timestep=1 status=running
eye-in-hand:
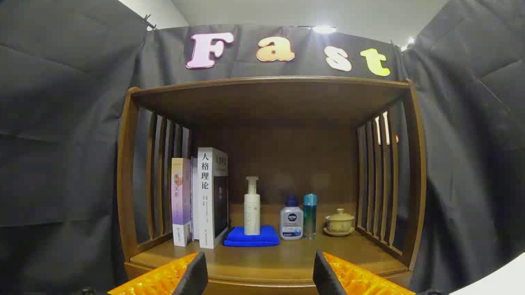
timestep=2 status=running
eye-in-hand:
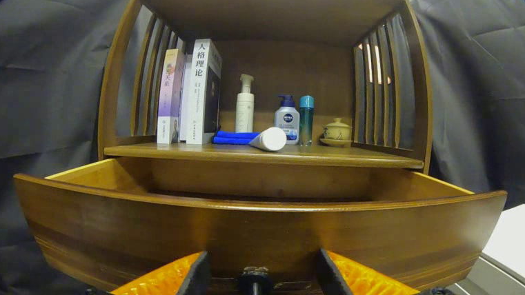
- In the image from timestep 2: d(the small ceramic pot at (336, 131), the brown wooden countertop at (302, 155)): 11 in
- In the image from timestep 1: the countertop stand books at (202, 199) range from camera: 19 in
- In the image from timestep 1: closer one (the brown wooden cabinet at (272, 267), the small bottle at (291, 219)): The brown wooden cabinet
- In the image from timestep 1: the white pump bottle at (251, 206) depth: 22 in
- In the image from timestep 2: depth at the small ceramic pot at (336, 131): 22 in
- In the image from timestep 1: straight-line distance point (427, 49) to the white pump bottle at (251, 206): 58 in
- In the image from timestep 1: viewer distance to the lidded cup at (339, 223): 21 in
